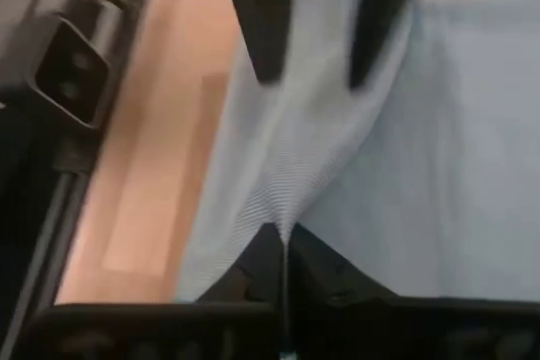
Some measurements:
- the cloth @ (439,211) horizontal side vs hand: right
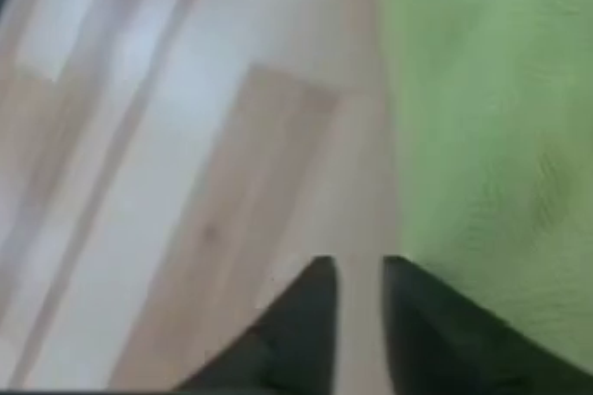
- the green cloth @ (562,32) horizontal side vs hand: right
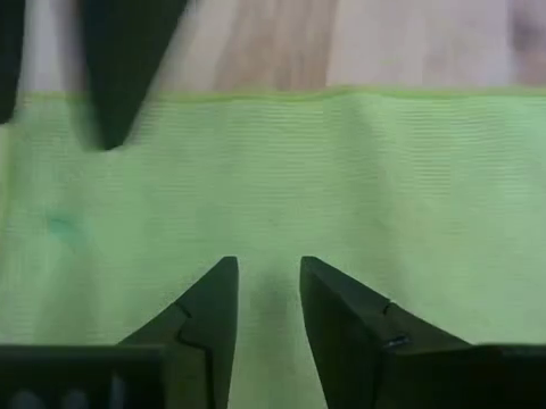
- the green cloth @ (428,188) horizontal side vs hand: right
